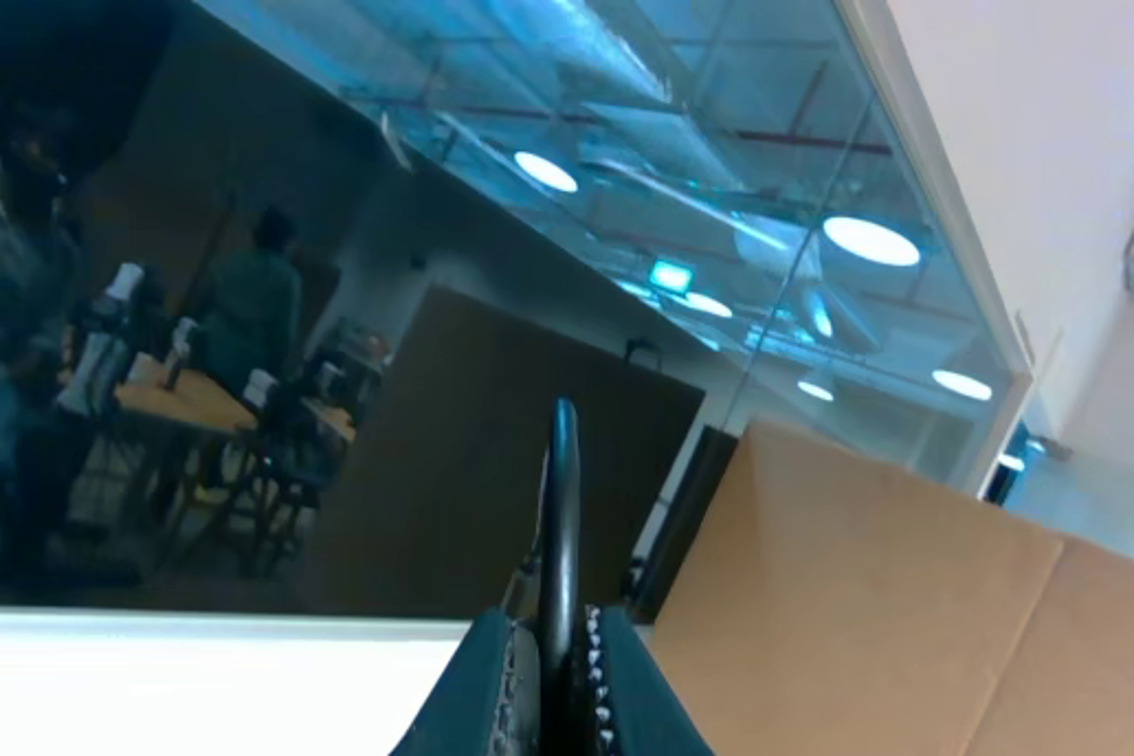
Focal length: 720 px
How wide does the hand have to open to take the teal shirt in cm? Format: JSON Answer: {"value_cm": 7.1}
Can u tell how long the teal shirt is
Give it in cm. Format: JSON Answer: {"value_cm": 11.1}
